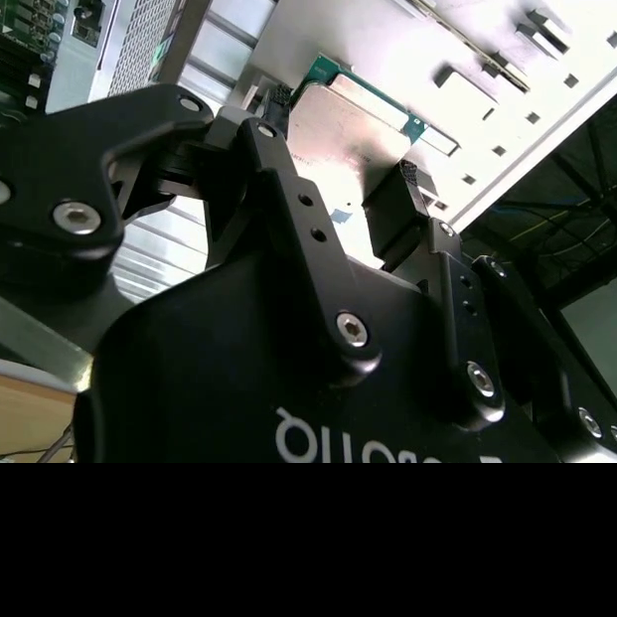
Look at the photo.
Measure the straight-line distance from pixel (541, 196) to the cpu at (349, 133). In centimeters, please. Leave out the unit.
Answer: 145.2
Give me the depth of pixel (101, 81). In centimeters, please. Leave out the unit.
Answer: 17.9
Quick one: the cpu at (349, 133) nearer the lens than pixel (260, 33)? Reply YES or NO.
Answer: YES.
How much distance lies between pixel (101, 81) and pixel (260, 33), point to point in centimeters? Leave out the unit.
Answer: 16.7
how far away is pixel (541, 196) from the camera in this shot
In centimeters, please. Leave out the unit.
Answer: 135.4
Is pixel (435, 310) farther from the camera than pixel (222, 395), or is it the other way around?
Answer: pixel (435, 310)
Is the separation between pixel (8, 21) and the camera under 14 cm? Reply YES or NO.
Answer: NO.
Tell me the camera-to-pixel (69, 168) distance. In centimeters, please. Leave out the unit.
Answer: 7.0
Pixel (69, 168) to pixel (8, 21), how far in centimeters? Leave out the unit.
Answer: 31.6
